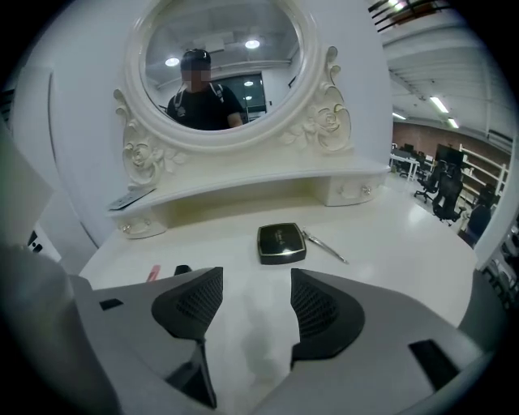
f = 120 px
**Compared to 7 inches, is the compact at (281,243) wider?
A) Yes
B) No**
B) No

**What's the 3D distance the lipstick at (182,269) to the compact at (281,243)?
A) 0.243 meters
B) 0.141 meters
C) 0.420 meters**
B) 0.141 meters

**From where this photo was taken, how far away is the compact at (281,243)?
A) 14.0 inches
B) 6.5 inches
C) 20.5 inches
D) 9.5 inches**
B) 6.5 inches

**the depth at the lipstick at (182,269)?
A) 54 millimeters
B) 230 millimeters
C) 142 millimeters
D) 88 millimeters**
C) 142 millimeters

